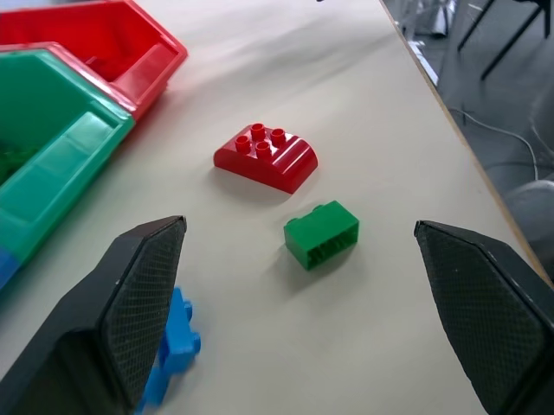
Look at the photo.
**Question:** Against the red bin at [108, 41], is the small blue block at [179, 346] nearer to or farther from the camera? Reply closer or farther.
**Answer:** closer

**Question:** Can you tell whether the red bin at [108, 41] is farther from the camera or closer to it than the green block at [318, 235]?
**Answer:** farther

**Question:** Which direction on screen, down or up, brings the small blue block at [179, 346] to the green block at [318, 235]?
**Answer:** up

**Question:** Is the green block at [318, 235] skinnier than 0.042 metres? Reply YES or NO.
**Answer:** YES.

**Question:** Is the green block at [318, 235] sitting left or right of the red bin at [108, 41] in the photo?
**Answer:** right

